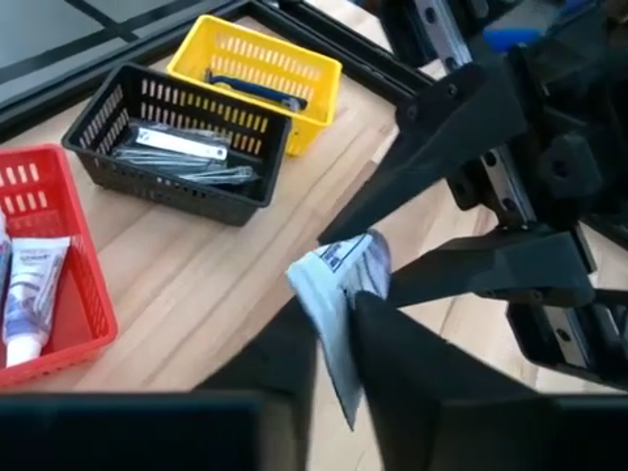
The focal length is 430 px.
[request] camera-to-pixel (597,238) minus camera-to-pixel (349,242)? Roughly is fine. Spell it out.
[reply] Three hundred seventy-six millimetres.
[request] What distance is the yellow basket at pixel (249,72) from the camera at? Roughly is fine. Spell it out.
[reply] Four hundred fifty-nine millimetres.
[request] Which one is closer to the lens, pixel (564,364) or pixel (326,83), in this image?
[reply] Pixel (564,364).
